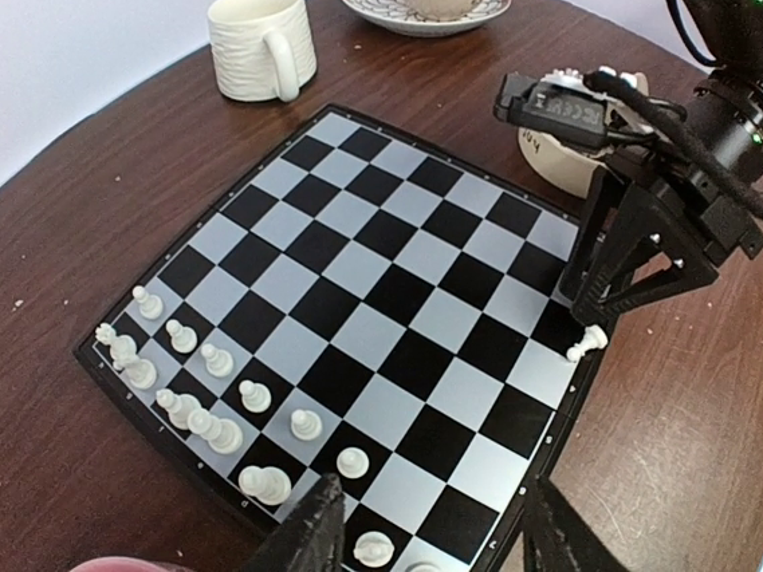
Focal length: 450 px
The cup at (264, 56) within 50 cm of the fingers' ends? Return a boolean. true
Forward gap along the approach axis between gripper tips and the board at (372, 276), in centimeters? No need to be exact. Approximately 18 cm.
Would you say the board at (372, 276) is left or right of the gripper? My answer: left.
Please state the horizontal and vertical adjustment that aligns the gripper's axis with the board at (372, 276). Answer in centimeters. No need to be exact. Shift 4 cm to the left and 3 cm down.
